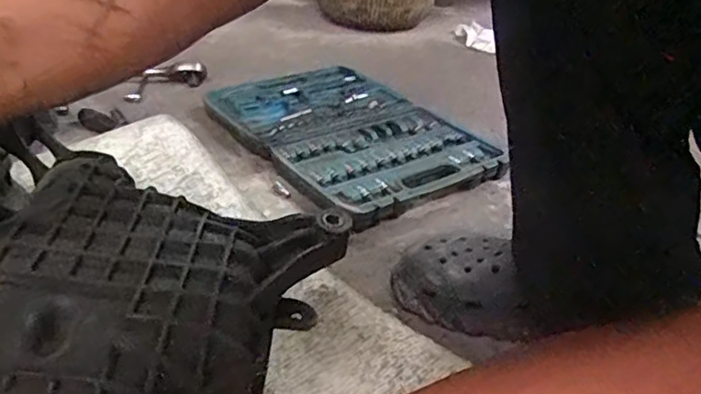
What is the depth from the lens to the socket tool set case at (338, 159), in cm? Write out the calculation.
Edges: (205, 97), (507, 168)
True span across the view ≈ 44.1 cm
Apparent span = √((507 − 205)² + (168 − 97)²) = 310 px
Focal length ≈ 600 px
Distance from the camera = focal length × true span / apparent span = 600 × 44.1 / 310 = 85.4 cm
